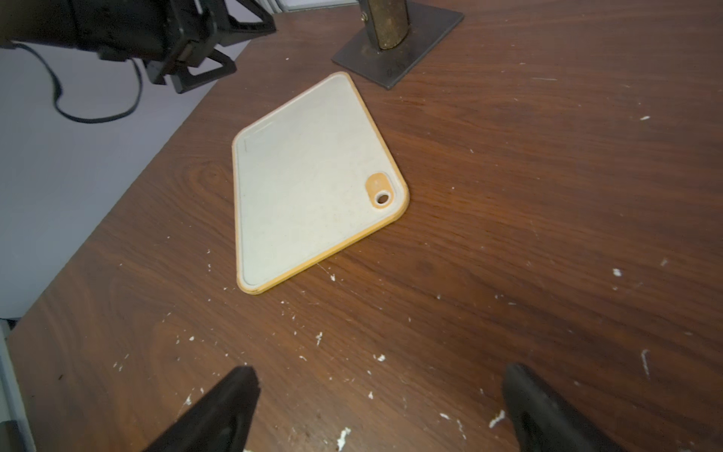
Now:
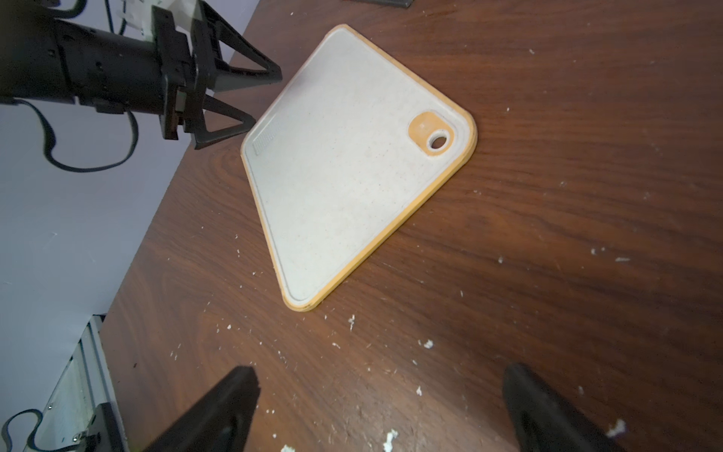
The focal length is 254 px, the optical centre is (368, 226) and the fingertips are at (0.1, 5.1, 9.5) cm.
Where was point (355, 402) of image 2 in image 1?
[316, 406]
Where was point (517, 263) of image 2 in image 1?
[449, 300]
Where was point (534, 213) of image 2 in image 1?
[463, 265]
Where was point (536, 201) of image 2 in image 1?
[465, 257]
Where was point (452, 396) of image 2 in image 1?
[395, 398]
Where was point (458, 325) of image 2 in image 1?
[404, 343]
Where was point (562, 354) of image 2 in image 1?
[472, 366]
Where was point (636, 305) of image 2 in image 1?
[517, 334]
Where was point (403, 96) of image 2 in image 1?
[371, 153]
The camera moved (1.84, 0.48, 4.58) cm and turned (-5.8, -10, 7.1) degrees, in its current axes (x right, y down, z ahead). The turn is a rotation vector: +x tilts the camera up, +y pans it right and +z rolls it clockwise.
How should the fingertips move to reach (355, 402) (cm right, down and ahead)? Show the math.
In image 1: (316, 406)
Lens distortion: small
Without the rotation = (316, 406) rotated by (5.8, 10, -7.1) degrees = (382, 370)
Shift in y = 370 − 402 = -32 px
Pixels from centre = 370 − 226 = 144 px
Depth = (focal length × move down − pixels from centre × move ahead) / shift = (254 × 0.48 − 144 × 4.58) / (-32) = (121.92 − 659.52) / (-32) = -537.6 / (-32) = 16.8 cm
Right of the camera ≈ -0.9 cm
Down from the camera ≈ 10.9 cm
From the fingertips = (right, down, depth) − fingertips = (-0.9, 10.9, 16.8) − (0.1, 5.1, 9.5) = (-1.0, 5.8, 7.3) cm
Between the fingers? no
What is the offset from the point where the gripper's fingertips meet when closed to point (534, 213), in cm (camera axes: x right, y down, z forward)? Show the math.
In image 1: (463, 265)
Lens distortion: small
Without the rotation = (463, 265) rotated by (5.8, 10, -7.1) degrees = (519, 225)
Shift in x = 519 − 534 = -15 px
Pixels from centre = 519 − 368 = 151 px
Depth = (focal length × move right − pixels from centre × move ahead) / shift = (254 × 1.84 − 151 × 4.58) / (-15) = (467.36 − 691.58) / (-15) = -224.22 / (-15) = 14.9 cm
Right of the camera = (x − centre x) × depth / focal length = (534 − 368) × 14.9 / 254 = 9.7 cm
Down from the camera = (y − centre y) × depth / focal length = (213 − 226) × 14.9 / 254 = -0.8 cm
From the fingertips = (right, down, depth) − fingertips = (9.7, -0.8, 14.9) − (0.1, 5.1, 9.5) = (9.6, -5.9, 5.4) cm
Between the fingers? no
